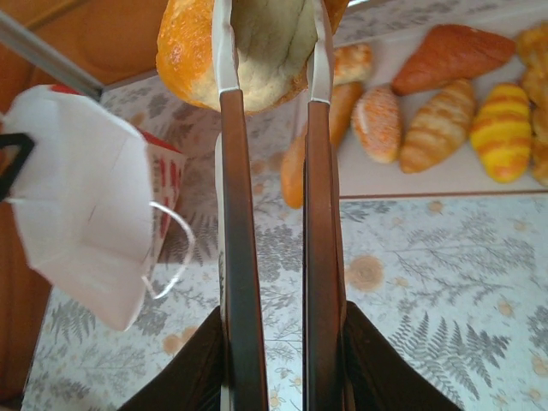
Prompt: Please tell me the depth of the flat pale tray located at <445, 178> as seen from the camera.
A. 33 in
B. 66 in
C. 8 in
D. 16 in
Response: D

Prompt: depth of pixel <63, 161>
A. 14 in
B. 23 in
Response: A

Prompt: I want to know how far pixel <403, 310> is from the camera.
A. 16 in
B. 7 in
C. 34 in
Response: A

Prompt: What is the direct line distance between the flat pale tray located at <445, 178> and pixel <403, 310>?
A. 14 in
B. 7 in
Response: B

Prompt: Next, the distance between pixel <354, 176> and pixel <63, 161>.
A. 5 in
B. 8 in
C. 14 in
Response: C

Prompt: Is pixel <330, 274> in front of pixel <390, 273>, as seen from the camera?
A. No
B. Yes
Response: B

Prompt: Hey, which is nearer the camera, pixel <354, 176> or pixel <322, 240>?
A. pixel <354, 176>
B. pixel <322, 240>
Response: B

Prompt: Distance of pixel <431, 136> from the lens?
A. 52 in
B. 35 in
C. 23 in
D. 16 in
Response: D

